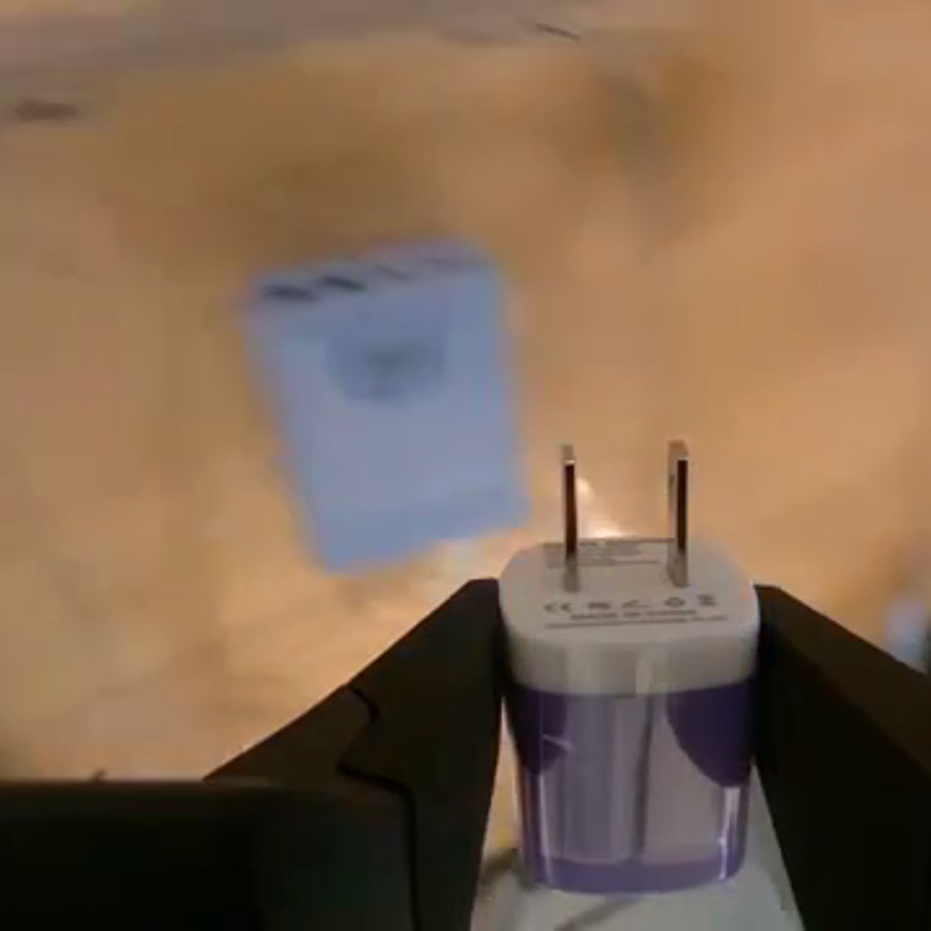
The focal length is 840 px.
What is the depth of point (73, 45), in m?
0.14
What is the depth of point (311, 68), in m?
0.15
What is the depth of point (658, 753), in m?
0.09
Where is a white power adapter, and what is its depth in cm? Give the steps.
Position in the image: (627, 609)
Opposite edges: (512, 675), (754, 663)
Apparent span = √((754 − 512)² + (675 − 663)²) = 242 px
Real span ≈ 2.6 cm
Depth = focal length × real span / apparent span = 840 × 2.6 / 242 = 9.0 cm
